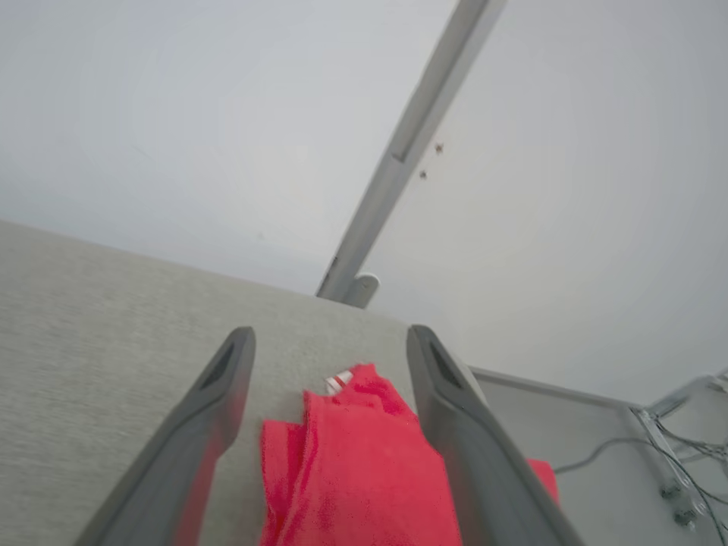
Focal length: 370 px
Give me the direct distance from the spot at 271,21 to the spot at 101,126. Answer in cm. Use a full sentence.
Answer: The segment joining the spot at 271,21 and the spot at 101,126 has a length of 21.6 cm.
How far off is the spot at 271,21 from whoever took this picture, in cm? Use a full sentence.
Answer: The distance between the lens and the spot at 271,21 is 34.8 cm.
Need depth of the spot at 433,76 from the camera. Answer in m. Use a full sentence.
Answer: In camera coordinates, the spot at 433,76 has a depth of 0.475 m.
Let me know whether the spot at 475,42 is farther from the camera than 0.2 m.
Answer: Yes
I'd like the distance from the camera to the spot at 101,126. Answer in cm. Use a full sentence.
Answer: The distance between the lens and the spot at 101,126 is 37.5 cm.
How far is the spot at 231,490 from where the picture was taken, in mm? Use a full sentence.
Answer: The camera sees the spot at 231,490 at a depth of 213 mm.
